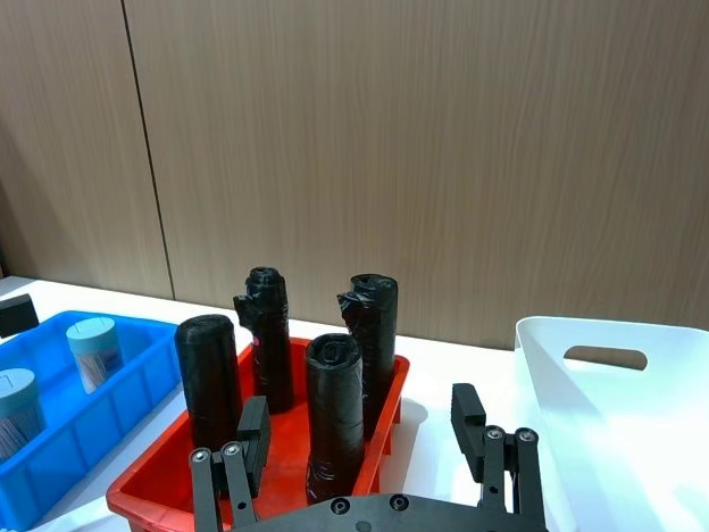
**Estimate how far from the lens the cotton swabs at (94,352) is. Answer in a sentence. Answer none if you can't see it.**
In camera coordinates, the cotton swabs at (94,352) has a depth of 19.4 inches.

